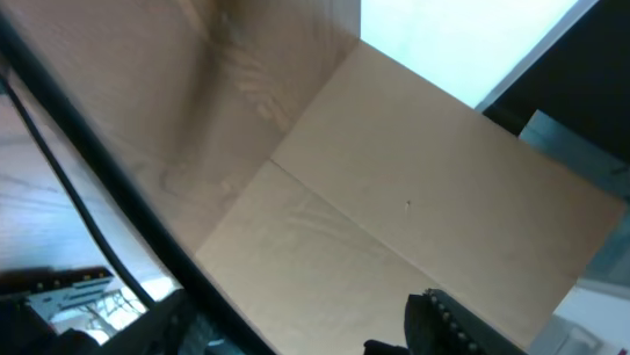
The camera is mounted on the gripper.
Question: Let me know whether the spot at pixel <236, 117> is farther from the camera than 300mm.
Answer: yep

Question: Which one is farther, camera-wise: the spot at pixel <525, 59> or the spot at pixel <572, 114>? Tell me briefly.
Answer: Looks like the spot at pixel <572, 114>.

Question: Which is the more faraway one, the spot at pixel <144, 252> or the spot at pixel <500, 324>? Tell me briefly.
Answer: The spot at pixel <500, 324>.

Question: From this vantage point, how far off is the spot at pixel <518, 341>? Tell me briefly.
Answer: Looks like 880mm.

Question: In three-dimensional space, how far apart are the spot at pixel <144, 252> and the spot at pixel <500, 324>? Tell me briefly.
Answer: Approximately 812mm.

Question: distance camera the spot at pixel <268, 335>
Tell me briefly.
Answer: About 950mm from the camera.

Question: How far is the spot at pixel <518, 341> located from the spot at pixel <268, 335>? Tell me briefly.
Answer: About 596mm.

